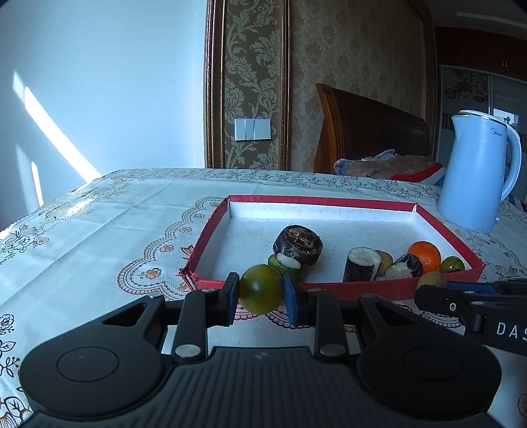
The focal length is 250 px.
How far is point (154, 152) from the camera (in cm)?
84.9
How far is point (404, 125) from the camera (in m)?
1.74
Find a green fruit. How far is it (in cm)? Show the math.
Location: (260, 282)
Edge pixels: (261, 264), (261, 314)
Apparent span = 314 - 264 = 50 px
True span ≈ 3.2 cm
Distance = focal length × true span / apparent span = 250 × 3.2 / 50 = 16.0 cm
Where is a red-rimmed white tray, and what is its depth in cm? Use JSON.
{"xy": [238, 235], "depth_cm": 32.4}
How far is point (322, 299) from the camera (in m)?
0.09
